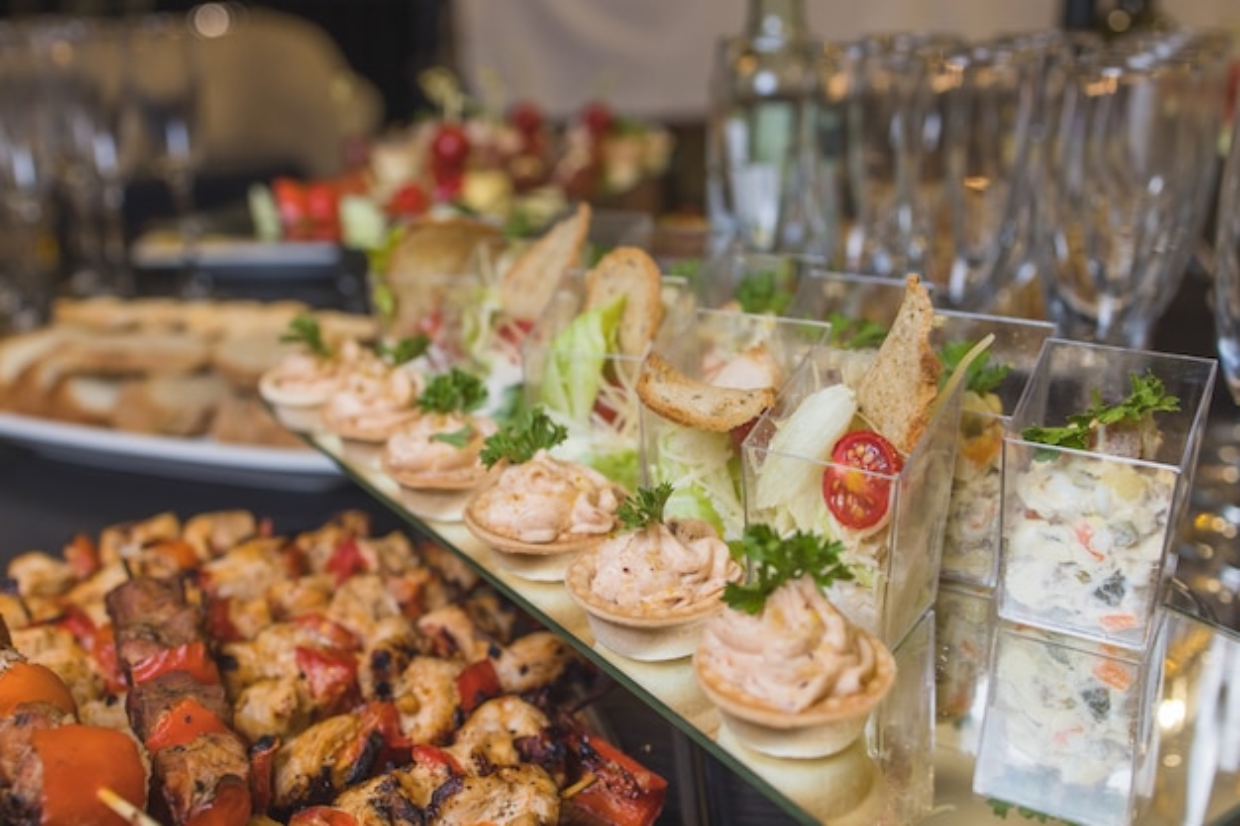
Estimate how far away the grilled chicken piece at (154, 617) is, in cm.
50.4
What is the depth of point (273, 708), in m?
0.472
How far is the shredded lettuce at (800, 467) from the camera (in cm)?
41.1
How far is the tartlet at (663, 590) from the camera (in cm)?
41.8
